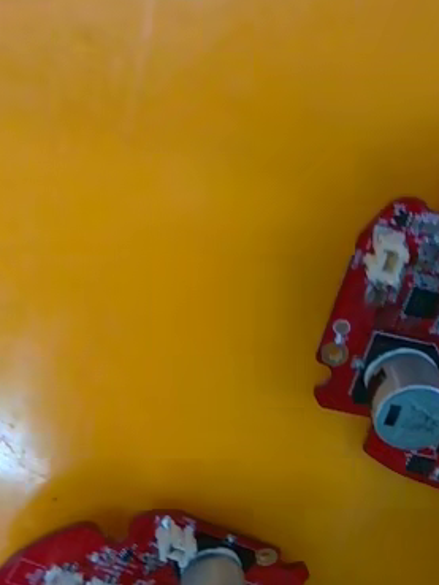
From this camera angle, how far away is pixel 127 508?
160 mm

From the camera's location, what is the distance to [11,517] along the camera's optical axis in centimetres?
16.2

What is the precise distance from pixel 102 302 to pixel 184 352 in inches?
0.87

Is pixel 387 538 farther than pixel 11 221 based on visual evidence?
Yes

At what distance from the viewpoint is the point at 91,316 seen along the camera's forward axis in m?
0.142

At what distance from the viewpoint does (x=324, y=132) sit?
12.7cm

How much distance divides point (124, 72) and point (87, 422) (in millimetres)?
81

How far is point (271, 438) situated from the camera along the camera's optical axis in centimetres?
15.1

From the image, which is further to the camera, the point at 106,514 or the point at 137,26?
the point at 106,514

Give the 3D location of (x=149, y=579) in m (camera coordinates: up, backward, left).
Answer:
(-0.073, -0.153, 0.018)

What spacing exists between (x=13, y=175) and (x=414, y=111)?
82 millimetres

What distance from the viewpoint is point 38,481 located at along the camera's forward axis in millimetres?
157

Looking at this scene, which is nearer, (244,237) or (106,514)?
(244,237)

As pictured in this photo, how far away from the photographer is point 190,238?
5.31 inches

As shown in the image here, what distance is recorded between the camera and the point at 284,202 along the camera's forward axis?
132 millimetres

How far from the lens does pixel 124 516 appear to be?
0.160 metres

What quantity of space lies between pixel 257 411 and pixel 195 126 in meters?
0.067

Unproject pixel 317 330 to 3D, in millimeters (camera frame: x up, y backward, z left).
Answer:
(-9, -141, -22)

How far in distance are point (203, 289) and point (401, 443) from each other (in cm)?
5.3

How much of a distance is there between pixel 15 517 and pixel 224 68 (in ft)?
0.405

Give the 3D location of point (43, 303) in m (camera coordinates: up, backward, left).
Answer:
(-0.003, -0.141, 0.040)
